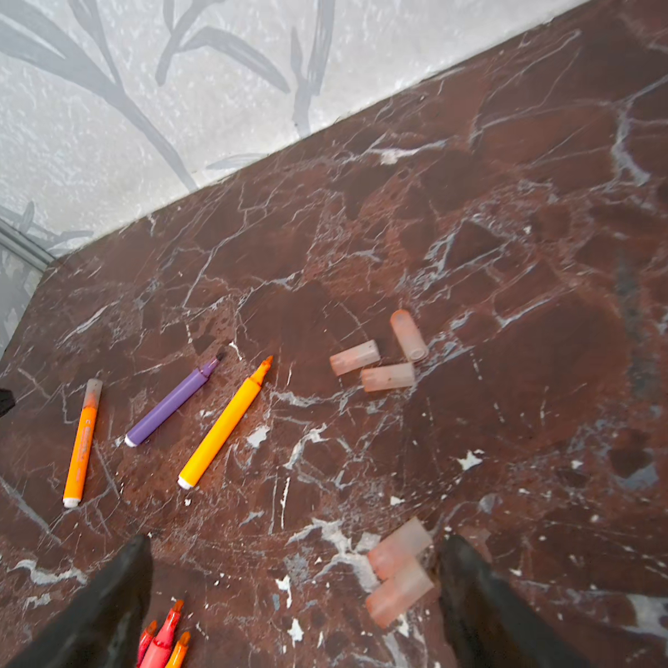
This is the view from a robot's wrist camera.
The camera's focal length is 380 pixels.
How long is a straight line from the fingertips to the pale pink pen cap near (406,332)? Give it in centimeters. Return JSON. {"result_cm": 20.5}
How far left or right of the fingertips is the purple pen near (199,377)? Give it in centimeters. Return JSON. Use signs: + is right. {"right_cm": -8.4}
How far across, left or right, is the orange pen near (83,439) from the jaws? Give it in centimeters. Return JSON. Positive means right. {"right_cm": -21.7}
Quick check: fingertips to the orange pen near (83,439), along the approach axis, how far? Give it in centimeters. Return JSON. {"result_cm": 25.4}
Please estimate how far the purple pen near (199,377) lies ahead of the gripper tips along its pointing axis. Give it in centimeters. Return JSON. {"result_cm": 24.3}
